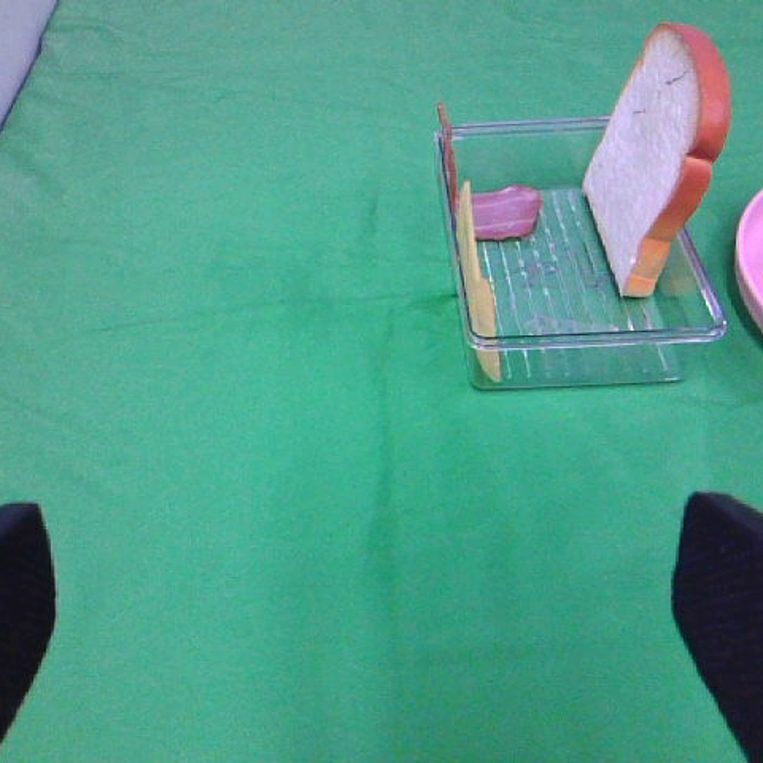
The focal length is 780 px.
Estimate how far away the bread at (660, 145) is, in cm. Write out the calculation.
Physical span ≈ 13.4 cm
Opposite edges: (610, 262), (708, 38)
Span in the image = sqrt((708 - 610)^2 + (262 - 38)^2) = 244 px
Distance from the camera = focal length * physical span / span in the image = 780 * 13.4 / 244 = 42.8 cm
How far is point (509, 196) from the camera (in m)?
0.535
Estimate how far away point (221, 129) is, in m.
0.604
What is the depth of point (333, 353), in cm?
46.0
